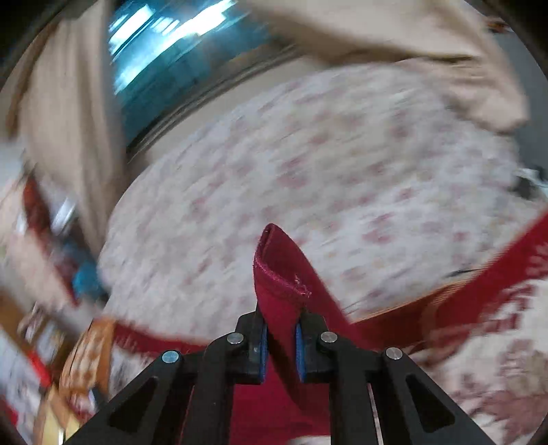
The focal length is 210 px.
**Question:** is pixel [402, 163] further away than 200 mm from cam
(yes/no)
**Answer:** Yes

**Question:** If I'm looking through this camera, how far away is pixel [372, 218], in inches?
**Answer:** 16.7 in or so.

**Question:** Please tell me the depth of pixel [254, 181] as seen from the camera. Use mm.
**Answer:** Its depth is about 467 mm.

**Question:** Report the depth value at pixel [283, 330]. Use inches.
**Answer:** Its depth is about 3.6 in.

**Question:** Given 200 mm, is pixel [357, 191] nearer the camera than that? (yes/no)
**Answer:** No

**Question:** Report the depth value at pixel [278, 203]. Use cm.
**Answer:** About 46.8 cm.

